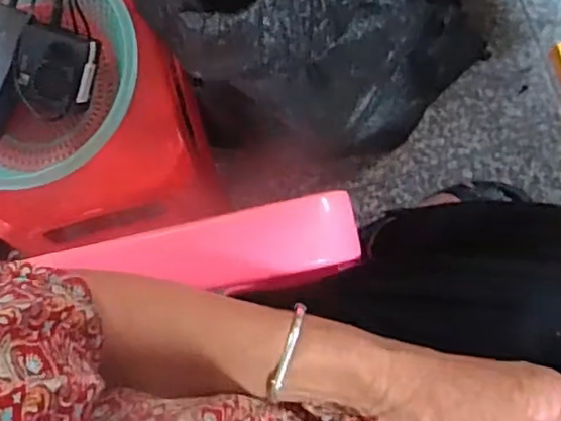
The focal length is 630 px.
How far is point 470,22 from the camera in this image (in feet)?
3.235

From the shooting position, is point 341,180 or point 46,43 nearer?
point 46,43

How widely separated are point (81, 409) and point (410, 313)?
0.456m

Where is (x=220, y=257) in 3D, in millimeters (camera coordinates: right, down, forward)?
(-43, 33, 437)

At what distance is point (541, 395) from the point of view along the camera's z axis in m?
0.345

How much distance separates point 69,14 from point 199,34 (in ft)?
0.495

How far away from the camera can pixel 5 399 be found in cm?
20.8

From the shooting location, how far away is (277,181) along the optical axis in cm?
94.3

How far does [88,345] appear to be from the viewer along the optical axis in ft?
1.056

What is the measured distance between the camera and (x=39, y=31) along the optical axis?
59.9cm

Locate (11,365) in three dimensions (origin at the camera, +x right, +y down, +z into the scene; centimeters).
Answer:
(-10.8, 6.3, 23.7)

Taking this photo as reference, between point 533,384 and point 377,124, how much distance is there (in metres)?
0.522

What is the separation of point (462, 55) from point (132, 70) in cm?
55.8

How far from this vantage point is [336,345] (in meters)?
0.357

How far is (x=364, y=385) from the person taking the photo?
353mm

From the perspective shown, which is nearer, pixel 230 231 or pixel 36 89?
pixel 230 231

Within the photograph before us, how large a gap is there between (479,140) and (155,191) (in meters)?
0.517

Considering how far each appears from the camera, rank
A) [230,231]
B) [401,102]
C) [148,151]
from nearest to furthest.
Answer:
[230,231] < [148,151] < [401,102]

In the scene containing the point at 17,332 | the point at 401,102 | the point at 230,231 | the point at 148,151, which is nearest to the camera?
the point at 17,332

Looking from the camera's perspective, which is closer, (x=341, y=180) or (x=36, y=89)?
(x=36, y=89)

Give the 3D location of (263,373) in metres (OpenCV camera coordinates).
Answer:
(-0.011, 0.093, 0.365)

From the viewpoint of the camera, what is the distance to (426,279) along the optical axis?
65.1 centimetres

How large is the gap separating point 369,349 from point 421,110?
0.645 metres
